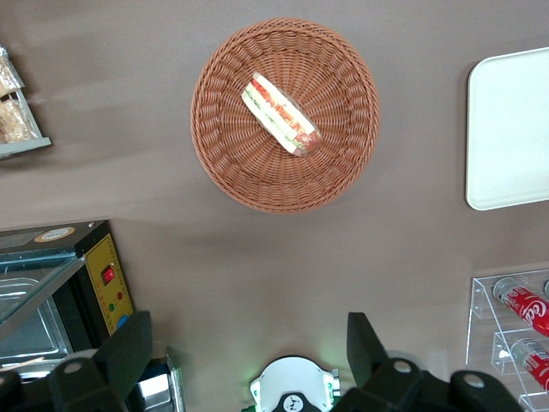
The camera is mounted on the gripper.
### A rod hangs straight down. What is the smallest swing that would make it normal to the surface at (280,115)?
42 degrees

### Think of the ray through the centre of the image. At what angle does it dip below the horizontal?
72 degrees

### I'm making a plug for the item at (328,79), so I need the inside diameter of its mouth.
27 cm

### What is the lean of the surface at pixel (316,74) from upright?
86 degrees

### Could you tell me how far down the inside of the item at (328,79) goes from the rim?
5 cm

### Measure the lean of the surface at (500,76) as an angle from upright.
89 degrees

